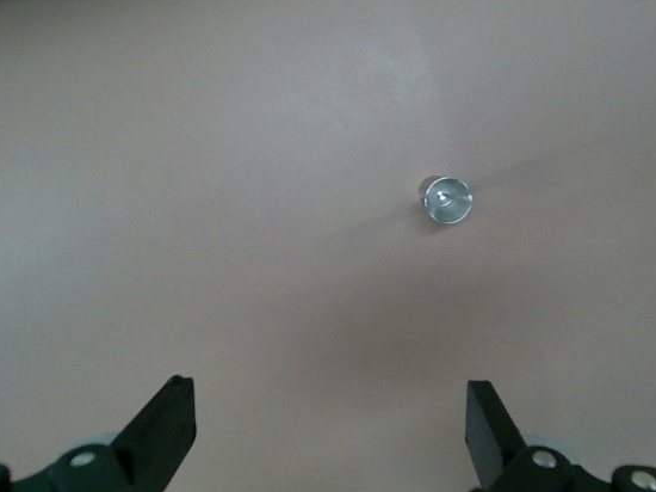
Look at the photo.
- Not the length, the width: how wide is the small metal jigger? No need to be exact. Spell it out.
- Seven centimetres
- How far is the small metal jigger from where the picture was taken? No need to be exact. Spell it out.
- Fifty-eight centimetres
